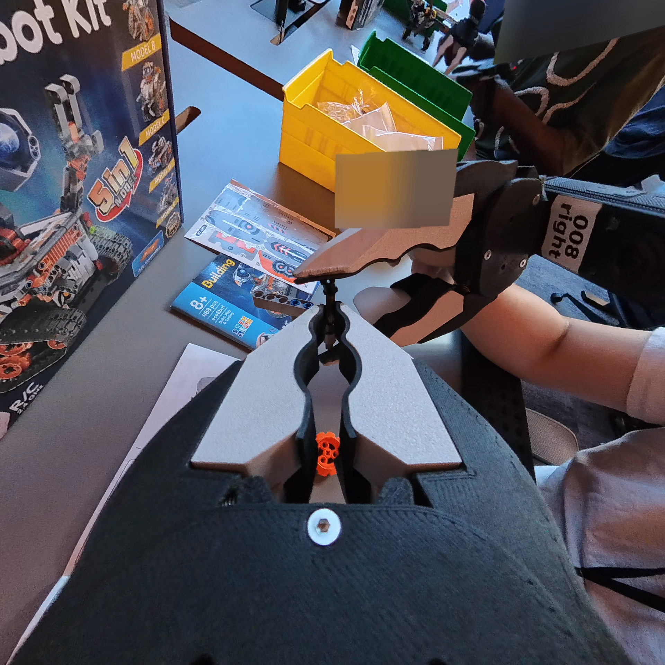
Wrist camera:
how far behind the robot kit box near [72, 180], depth-wise, is the yellow bin near [306, 118]? Roughly is fine.
Answer: 9 inches
Work out how far the sticker sheet near [251, 230] is from the camera's viewpoint. Roughly is fine.
Answer: 15 inches
the depth at the thin black axle near [329, 298]? Roughly is fine.
Answer: 5 inches
I want to know how far pixel [119, 213] is from the camera. Roughly is fine.
Answer: 9 inches
The green bin near [414, 79] is how far from the camera? Roughly is fine.
Answer: 27 inches
Which is more close to camera, pixel [305, 338] or pixel [71, 7]?
Answer: Pixel [305, 338]
